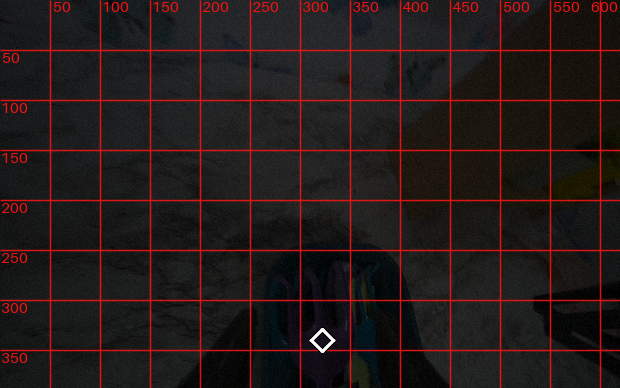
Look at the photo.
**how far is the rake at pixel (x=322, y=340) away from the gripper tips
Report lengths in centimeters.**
12.9 centimeters away.

